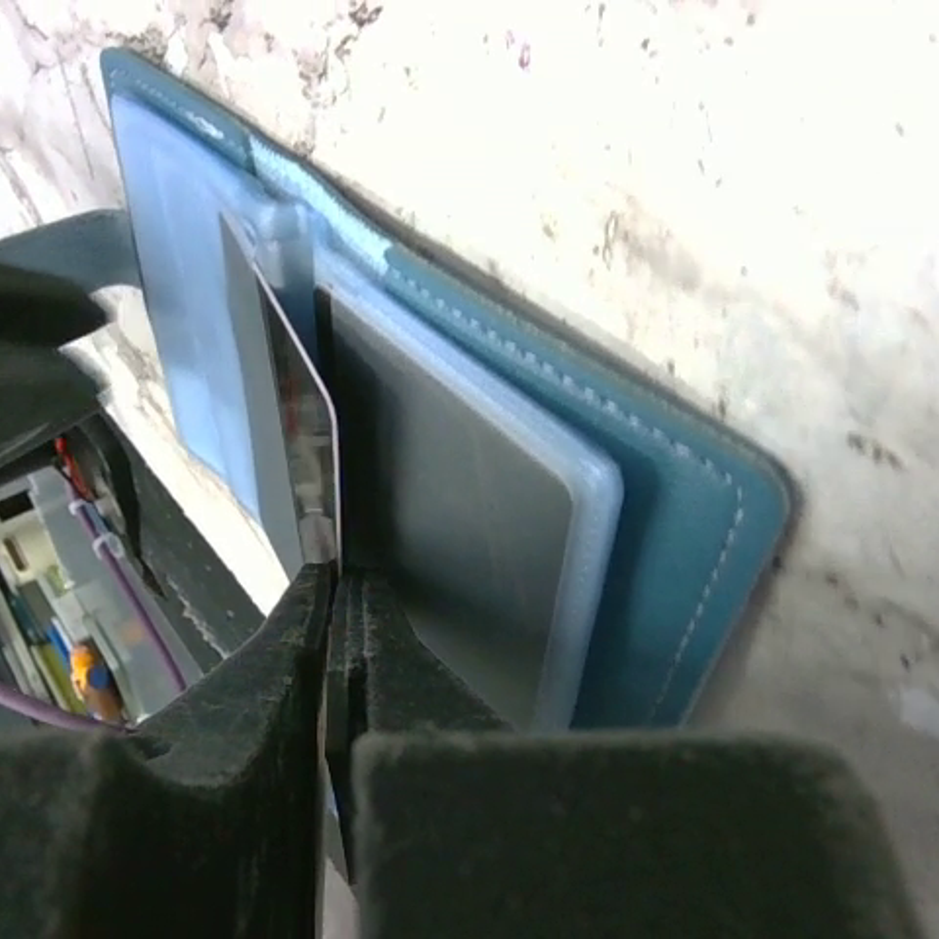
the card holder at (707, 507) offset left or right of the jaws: right by 40 mm
